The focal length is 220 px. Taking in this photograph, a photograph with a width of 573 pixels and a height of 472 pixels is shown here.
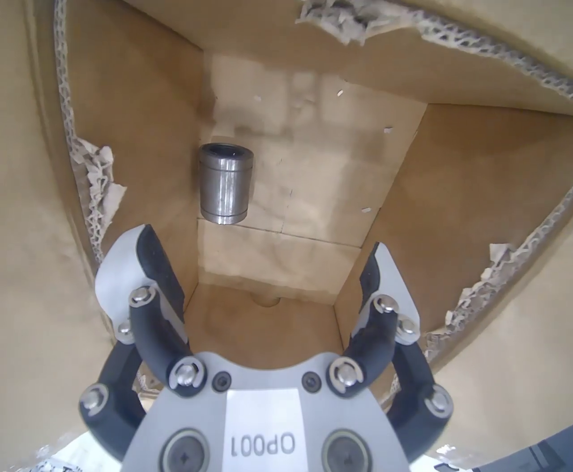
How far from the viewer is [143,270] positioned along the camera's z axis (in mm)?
89

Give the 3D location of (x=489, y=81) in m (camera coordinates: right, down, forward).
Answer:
(0.100, -0.070, 0.088)

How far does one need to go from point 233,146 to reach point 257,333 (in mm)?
233

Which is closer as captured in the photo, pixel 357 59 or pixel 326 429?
pixel 326 429

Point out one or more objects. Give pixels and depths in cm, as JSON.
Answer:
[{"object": "walls", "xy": [133, 111], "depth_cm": 11.2}, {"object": "hollow bore", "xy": [226, 187], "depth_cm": 19.9}]

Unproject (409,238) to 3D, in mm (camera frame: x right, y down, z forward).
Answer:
(128, 5, 195)

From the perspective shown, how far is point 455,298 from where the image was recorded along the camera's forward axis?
0.14 m

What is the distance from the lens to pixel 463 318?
0.13m

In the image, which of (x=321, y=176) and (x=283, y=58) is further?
(x=321, y=176)

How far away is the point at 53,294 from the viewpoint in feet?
0.35

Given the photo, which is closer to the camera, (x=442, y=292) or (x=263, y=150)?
(x=442, y=292)

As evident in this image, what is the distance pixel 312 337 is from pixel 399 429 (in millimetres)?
249

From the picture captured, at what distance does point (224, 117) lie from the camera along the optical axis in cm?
21.4

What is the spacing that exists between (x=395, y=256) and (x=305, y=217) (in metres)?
0.11

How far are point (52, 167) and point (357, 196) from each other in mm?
255

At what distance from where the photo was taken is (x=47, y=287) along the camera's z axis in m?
0.10

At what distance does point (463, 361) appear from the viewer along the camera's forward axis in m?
0.13

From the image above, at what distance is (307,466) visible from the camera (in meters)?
0.04
